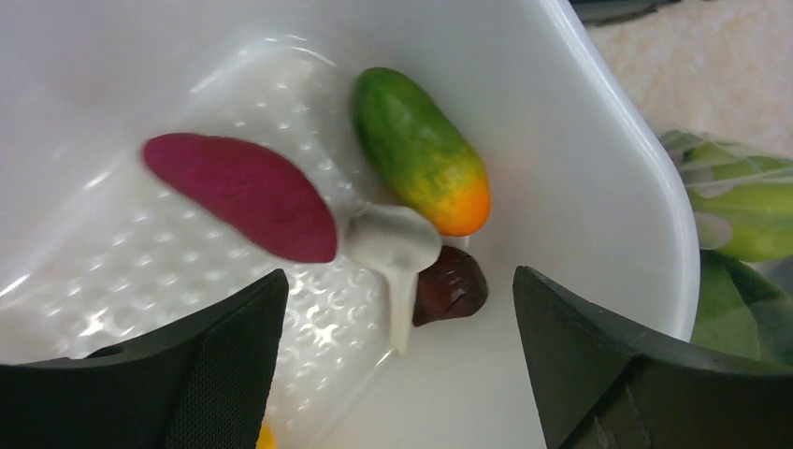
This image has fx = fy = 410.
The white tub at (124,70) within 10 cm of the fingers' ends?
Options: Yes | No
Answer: No
